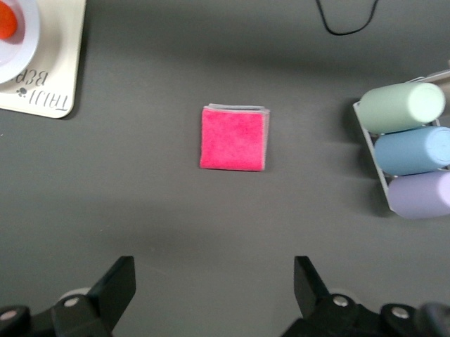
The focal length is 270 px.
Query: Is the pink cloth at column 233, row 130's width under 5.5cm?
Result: Nope
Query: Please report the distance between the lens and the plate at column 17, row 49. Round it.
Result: Maybe 52cm.
